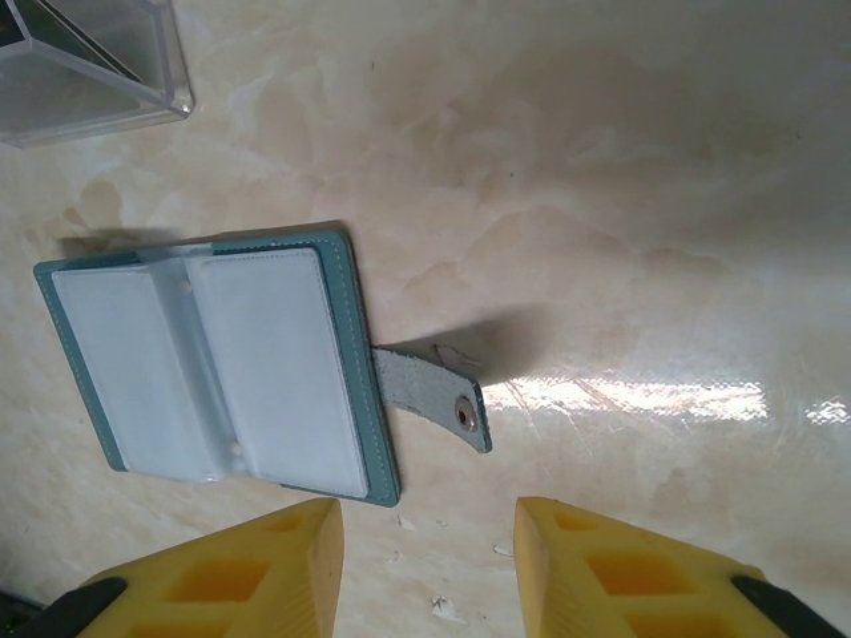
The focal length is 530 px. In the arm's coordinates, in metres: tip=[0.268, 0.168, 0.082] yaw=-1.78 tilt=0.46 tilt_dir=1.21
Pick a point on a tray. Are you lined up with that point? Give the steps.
Tray: at (80, 68)
Where the gripper would land: (537, 360)
Offset right in the picture ≈ -0.120 m
Offset up in the picture ≈ 0.079 m
Picture right, in the arm's axes = (cos(yaw), sin(yaw)) = (cos(-1.78), sin(-1.78)) = (-0.208, -0.978)
Picture up, in the arm's axes = (-sin(yaw), cos(yaw)) = (0.978, -0.208)
Move = offset right × picture right + offset up × picture up = -0.120 × (-0.208, -0.978) + 0.079 × (0.978, -0.208) = (0.102, 0.101) m
New position = tip + move = (0.268, 0.168) + (0.102, 0.101) = (0.370, 0.269) m
Distance to move = √(0.102² + 0.101²) = 0.144 m
Lined up (within 0.02 m)? 0.144 ≥ 0.02, so no
